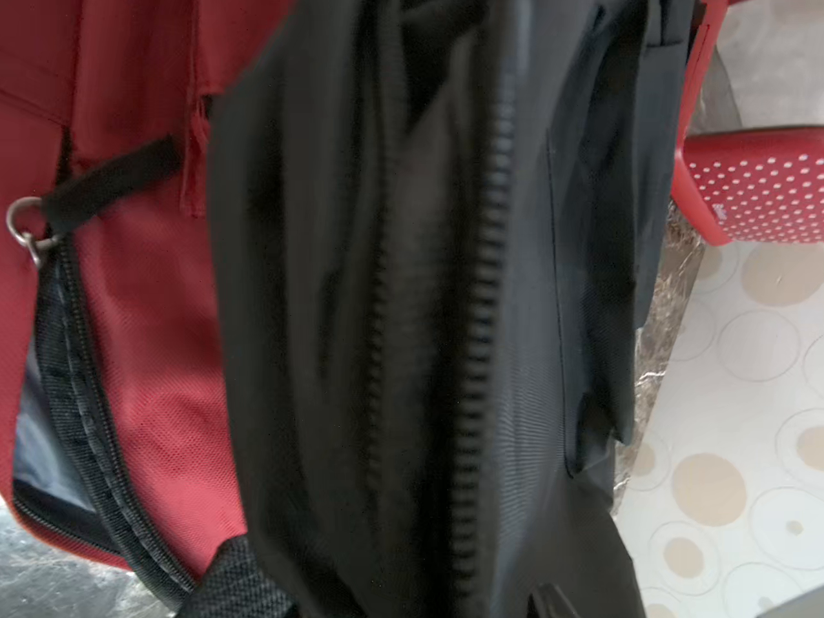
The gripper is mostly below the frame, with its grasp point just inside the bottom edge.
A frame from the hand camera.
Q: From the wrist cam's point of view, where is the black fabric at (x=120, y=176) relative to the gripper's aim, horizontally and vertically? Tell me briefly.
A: Go 9.6 cm to the left and 7.5 cm up.
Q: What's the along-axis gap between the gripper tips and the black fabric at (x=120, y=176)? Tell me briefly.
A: The black fabric at (x=120, y=176): 8.3 cm.
